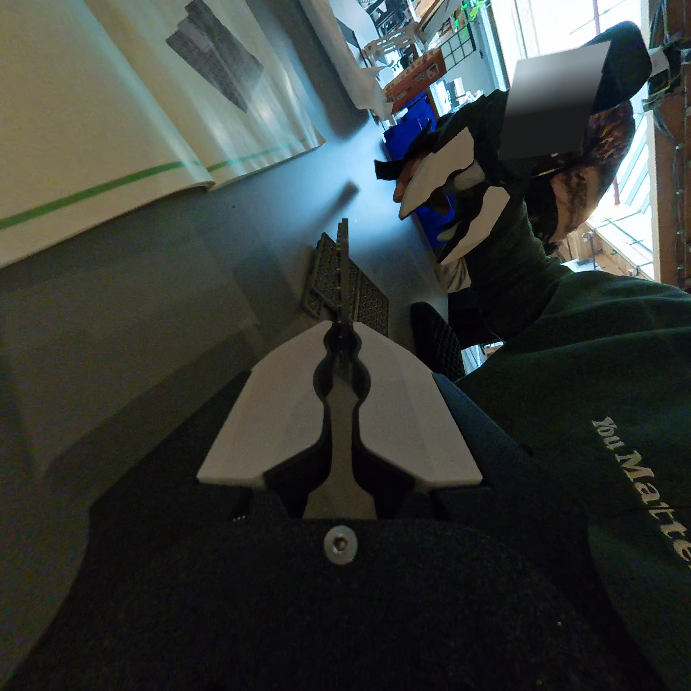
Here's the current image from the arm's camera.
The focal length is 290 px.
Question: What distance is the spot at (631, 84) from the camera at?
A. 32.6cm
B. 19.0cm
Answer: B. 19.0cm

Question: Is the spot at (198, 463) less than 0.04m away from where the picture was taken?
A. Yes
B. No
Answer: B. No

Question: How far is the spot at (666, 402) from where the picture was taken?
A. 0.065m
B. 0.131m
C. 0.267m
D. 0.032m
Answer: C. 0.267m

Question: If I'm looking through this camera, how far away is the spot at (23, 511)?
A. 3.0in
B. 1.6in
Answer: A. 3.0in

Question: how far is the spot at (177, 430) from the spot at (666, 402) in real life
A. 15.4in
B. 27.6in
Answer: A. 15.4in

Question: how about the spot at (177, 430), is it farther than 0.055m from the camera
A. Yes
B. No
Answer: A. Yes

